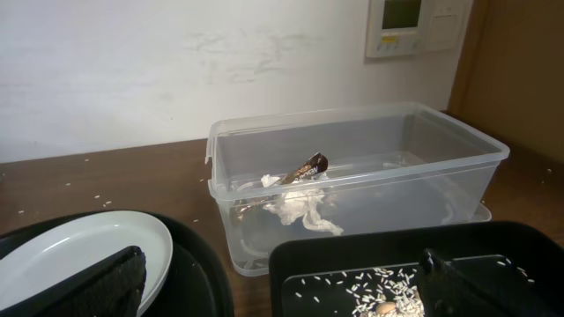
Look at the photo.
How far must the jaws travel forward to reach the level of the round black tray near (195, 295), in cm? Around 12.6 cm.
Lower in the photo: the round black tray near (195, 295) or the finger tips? The round black tray near (195, 295).
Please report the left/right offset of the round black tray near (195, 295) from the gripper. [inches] Left by 3.3 in.
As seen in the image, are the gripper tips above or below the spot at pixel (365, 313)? Above.
